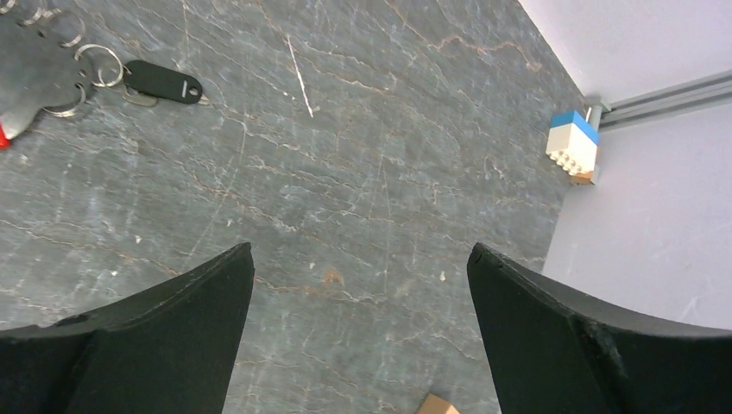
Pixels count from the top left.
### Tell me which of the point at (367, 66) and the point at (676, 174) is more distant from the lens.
the point at (676, 174)

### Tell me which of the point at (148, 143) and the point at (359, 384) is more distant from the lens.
the point at (359, 384)

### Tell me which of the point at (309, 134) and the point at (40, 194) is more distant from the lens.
the point at (309, 134)

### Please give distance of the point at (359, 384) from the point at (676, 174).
approx. 18.2 in

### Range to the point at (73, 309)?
approx. 8.5 in

